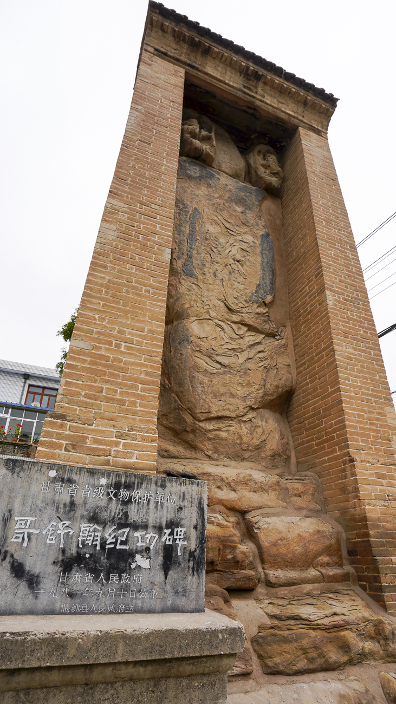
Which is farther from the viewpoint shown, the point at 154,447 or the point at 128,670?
the point at 154,447

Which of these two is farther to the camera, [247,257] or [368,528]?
[247,257]

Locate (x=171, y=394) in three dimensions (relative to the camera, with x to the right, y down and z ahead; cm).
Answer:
(-28, 46, 395)

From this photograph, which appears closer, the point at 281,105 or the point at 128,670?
the point at 128,670

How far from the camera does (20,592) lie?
1661 millimetres

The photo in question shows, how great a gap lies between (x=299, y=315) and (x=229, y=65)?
417 cm

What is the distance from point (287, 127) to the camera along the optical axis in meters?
6.09

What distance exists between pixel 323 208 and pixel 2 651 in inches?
221

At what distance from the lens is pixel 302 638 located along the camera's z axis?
8.83 ft

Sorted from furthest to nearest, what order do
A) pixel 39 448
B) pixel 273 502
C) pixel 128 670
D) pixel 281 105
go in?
1. pixel 281 105
2. pixel 273 502
3. pixel 39 448
4. pixel 128 670

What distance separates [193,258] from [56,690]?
4.11 m

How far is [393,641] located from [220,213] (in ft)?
16.3

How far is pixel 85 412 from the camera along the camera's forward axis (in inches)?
109

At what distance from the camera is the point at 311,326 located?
179 inches

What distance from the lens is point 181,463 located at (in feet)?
11.9

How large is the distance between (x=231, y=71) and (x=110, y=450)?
606 centimetres

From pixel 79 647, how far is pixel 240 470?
8.10 feet

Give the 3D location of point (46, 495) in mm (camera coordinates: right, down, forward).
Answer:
(-772, 729, 1846)

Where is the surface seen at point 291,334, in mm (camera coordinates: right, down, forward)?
(1267, -232, 4930)

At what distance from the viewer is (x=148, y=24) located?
523 centimetres

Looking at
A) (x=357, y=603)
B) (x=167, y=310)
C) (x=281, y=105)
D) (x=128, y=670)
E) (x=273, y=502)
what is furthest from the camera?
(x=281, y=105)

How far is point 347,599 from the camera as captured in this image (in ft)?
10.0

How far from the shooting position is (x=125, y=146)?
4184 millimetres
